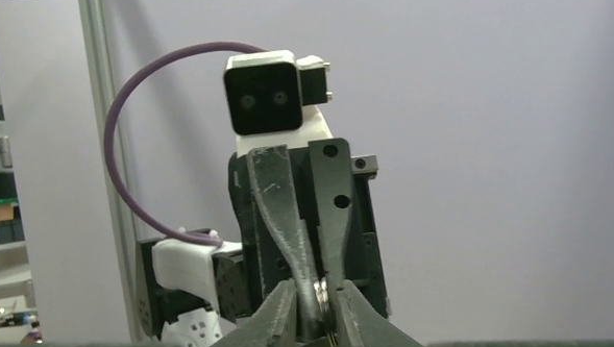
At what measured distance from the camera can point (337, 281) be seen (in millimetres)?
172

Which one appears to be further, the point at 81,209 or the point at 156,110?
the point at 81,209

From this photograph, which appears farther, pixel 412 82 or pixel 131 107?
pixel 131 107

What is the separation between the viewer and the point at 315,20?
0.724 metres

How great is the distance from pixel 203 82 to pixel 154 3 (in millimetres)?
150

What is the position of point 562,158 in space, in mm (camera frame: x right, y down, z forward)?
(394, -22, 683)

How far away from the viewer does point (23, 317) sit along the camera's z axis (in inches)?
54.41

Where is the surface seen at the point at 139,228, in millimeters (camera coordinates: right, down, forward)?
(-278, 93, 758)

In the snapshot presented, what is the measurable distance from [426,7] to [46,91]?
734mm

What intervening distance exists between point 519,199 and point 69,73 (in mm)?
849

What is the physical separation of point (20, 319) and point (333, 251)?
1.552 meters

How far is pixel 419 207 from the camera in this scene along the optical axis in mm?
708

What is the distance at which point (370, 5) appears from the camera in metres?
0.714

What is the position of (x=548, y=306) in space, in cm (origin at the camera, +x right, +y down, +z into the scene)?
(37.9, 20.9, 68.5)

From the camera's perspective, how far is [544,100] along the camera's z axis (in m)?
0.685

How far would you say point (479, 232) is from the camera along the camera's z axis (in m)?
0.697

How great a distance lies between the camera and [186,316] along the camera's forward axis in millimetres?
551

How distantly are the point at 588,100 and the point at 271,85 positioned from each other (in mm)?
619

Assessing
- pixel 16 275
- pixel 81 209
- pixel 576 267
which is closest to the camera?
pixel 576 267

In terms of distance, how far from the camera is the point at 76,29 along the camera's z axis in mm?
886

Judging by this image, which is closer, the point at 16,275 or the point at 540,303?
the point at 540,303

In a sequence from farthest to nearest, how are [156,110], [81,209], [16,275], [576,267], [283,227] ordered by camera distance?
[16,275]
[81,209]
[156,110]
[576,267]
[283,227]

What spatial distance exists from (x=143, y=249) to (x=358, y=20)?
0.464 m
